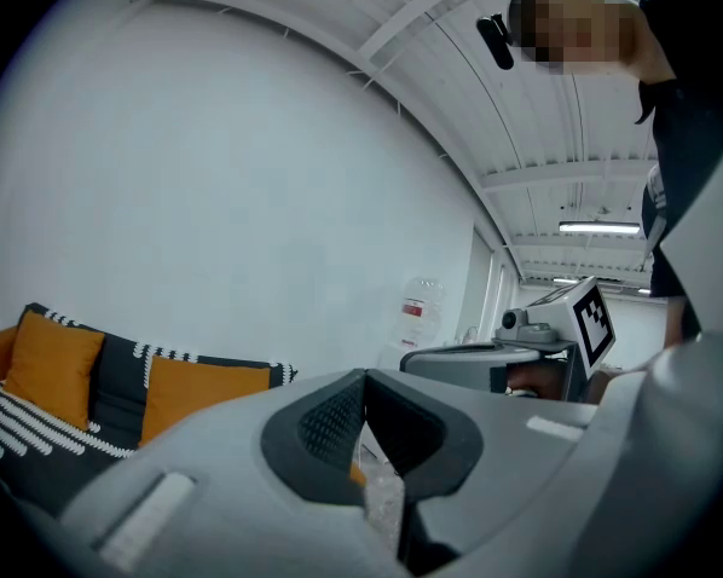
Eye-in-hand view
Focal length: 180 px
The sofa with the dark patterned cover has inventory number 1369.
Q: Can you measure the point near column 219, row 192 to the spot at pixel column 399, row 282?
A: 47.5 inches.
Q: Estimate the true distance between the spot at pixel column 364, row 273 and the spot at pixel column 337, row 336.
A: 16.5 inches.
Q: Quick one: depth of the point near column 219, row 192?
A: 24.1 inches.
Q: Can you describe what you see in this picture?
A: Past the dark-tipped jaws of a gripper there is a white-walled room with a sofa holding orange cushions, a clear plastic bottle, a device with a black-and-white marker, and a person standing at the right.
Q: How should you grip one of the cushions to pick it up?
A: Pinch an edge or corner gently.
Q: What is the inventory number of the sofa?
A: The sofa's inventory number is 1369.
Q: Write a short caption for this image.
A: A gripper's view of a bright room with a cushioned sofa and a person standing nearby.
